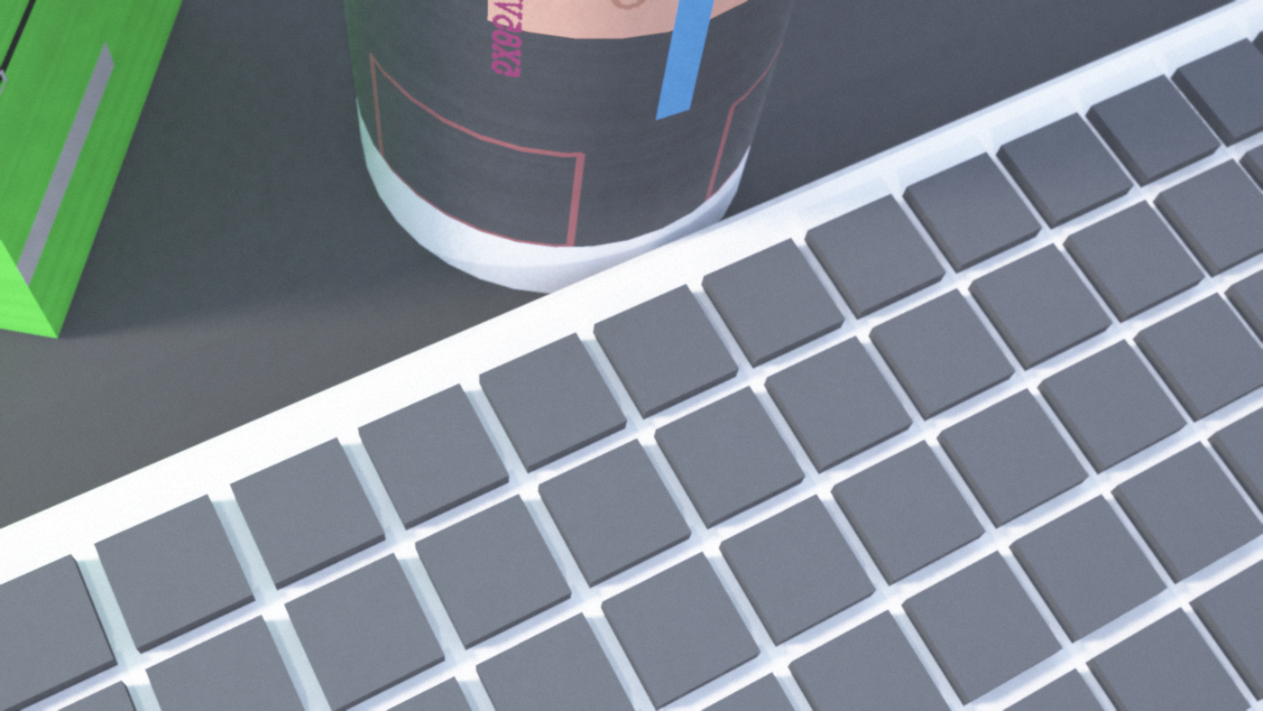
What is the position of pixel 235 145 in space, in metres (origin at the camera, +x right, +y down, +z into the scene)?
(-0.067, -0.035, 0.240)

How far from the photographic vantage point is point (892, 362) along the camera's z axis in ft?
0.709

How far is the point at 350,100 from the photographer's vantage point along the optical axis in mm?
247

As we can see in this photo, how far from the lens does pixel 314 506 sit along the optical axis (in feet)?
0.644

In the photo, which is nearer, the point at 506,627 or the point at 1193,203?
the point at 506,627

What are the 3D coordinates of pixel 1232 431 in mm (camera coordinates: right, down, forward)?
(91, 12, 216)

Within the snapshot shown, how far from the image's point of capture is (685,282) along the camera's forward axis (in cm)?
22.1

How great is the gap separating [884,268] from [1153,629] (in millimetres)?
66

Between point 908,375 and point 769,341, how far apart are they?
22 millimetres

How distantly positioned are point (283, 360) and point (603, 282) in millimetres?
52

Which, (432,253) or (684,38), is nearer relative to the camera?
(684,38)

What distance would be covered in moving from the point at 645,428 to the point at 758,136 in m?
0.068

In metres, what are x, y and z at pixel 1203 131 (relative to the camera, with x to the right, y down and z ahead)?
(0.096, -0.038, 0.241)

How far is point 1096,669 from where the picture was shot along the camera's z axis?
0.651 feet

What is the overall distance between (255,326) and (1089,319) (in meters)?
0.131

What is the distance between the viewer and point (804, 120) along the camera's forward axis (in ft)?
0.834

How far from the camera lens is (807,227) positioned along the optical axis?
228 millimetres

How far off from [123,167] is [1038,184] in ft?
0.493

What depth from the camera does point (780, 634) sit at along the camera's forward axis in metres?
0.195

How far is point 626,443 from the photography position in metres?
0.205

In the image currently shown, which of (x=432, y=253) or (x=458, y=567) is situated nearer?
(x=458, y=567)
